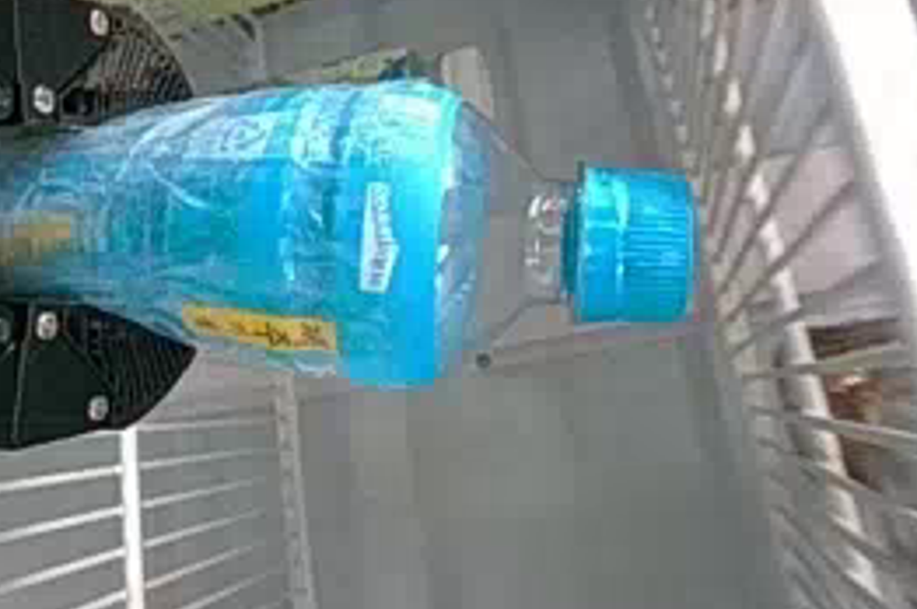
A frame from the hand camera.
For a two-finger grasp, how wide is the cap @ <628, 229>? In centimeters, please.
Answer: 2.4cm
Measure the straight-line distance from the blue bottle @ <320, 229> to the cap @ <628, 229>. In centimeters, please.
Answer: 5.7cm
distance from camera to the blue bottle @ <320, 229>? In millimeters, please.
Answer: 130mm
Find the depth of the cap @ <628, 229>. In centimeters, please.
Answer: 14.1cm
